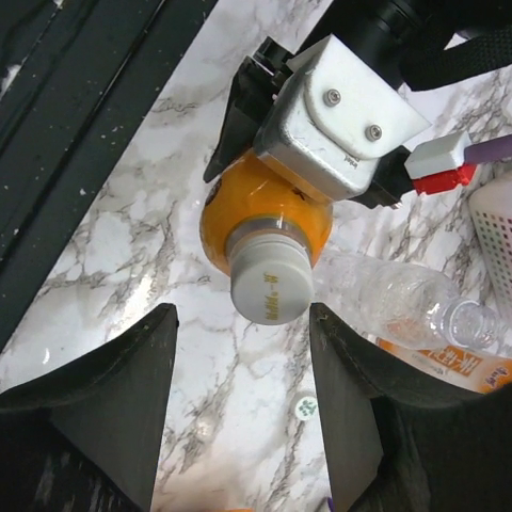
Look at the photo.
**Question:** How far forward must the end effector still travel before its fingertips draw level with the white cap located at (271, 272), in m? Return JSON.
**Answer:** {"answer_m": 0.007}

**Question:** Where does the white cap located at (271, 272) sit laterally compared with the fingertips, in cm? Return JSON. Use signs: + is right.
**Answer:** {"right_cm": 1.0}

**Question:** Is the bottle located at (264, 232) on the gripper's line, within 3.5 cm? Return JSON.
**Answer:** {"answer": true}

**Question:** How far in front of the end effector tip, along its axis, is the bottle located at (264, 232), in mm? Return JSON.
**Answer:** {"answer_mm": 24}

